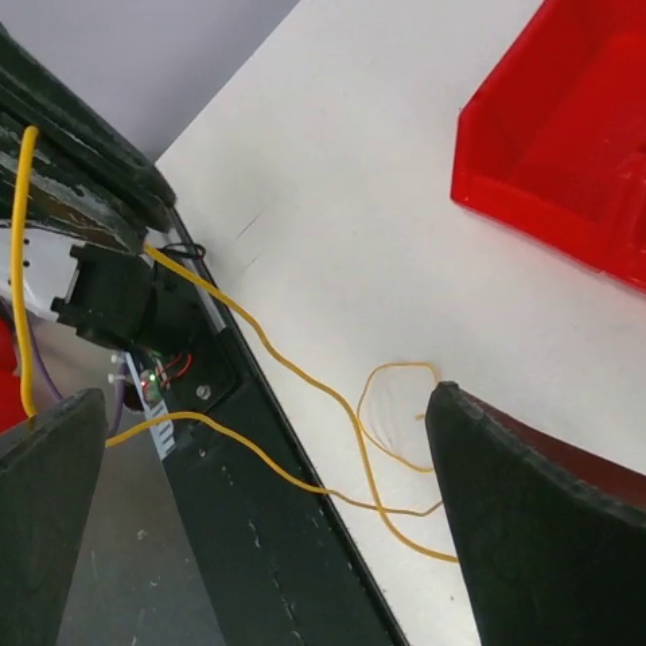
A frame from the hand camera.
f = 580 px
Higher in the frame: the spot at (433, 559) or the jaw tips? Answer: The jaw tips.
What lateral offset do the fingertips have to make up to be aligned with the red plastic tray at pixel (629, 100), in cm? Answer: 25.1 centimeters right.
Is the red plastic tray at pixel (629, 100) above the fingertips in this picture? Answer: Yes.
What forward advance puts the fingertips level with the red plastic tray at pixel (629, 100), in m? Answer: 0.293 meters.
